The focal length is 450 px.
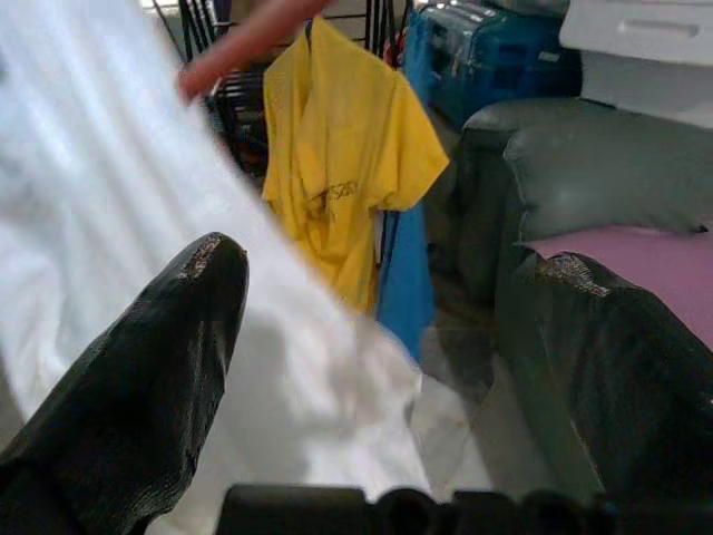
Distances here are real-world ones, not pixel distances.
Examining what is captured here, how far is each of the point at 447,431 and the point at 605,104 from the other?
0.722m

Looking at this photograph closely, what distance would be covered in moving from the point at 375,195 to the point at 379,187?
16 millimetres

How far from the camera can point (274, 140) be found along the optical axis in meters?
0.772

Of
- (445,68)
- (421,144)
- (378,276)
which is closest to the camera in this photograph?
(421,144)

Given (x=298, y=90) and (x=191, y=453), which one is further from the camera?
(x=298, y=90)

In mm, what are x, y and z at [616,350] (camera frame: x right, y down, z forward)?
(43, 15, 75)

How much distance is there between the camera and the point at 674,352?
6.6 centimetres

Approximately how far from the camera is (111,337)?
68 millimetres

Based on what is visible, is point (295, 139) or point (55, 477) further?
point (295, 139)

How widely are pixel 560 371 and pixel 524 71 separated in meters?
1.032

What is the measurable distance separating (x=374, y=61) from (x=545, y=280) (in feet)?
1.937

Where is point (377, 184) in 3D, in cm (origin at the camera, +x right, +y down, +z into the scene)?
(2.9, -11.7, 67.6)

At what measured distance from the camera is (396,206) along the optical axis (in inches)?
26.90

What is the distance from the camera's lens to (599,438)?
0.078m

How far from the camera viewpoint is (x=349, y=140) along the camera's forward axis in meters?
0.698

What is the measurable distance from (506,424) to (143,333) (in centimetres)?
97.3

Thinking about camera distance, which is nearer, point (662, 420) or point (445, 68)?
point (662, 420)

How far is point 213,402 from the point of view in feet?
0.280

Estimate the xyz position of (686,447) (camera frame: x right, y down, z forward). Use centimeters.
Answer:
(4.5, 2.5, 6.2)

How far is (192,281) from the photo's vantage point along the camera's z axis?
0.257 feet

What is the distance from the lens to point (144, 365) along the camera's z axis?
0.064 m

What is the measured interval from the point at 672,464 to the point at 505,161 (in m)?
0.816

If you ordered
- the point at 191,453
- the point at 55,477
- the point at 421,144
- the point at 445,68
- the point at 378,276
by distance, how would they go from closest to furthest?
1. the point at 55,477
2. the point at 191,453
3. the point at 421,144
4. the point at 378,276
5. the point at 445,68
